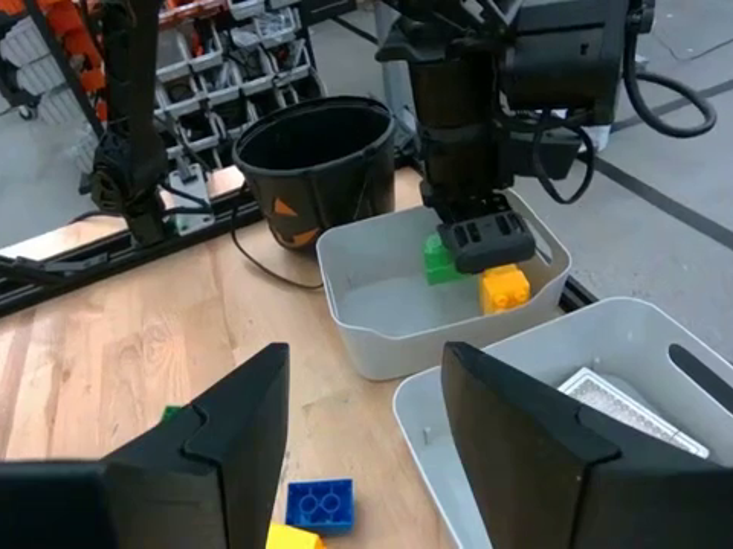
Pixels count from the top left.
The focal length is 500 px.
Which way, left or right, would the blue block located at x=319, y=497 travel in the picture if someone kicked it straight away from the green block located at x=434, y=261?
(1) right
(2) left
(2)
Suppose the blue block located at x=319, y=497 is to be moved into the green block located at x=434, y=261's column of the photo. Is the needed shift toward the right?
(1) no
(2) yes
(2)
